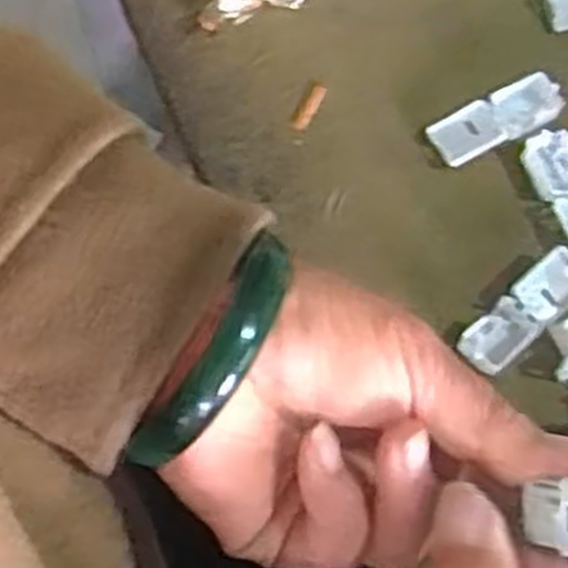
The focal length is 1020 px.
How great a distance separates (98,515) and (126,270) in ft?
0.22

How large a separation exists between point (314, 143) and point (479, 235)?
7.6 centimetres

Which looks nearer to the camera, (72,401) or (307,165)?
(72,401)

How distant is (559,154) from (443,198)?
0.163ft

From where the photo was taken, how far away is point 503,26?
43.2 cm

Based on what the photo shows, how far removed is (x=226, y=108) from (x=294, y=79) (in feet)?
0.10

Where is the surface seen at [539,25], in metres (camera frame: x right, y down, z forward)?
(0.111, -0.113, 0.435)

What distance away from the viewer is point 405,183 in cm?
40.2

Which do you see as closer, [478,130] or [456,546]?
[456,546]

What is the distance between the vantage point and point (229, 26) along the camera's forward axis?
0.42 metres

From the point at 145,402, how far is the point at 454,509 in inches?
3.21

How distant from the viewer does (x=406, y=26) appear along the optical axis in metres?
0.43

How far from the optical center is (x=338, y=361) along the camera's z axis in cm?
26.2

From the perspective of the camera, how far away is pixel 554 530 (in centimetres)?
25.6

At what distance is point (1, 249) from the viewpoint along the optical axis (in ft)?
0.85

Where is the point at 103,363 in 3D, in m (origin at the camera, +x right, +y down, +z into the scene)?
(-0.045, 0.020, 0.257)

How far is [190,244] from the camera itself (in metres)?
0.27

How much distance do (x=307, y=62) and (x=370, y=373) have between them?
0.20m

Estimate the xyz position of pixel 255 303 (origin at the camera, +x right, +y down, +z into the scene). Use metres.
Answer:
(-0.007, 0.005, 0.267)

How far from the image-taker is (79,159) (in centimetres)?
26.8

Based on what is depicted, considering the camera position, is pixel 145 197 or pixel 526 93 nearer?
pixel 145 197
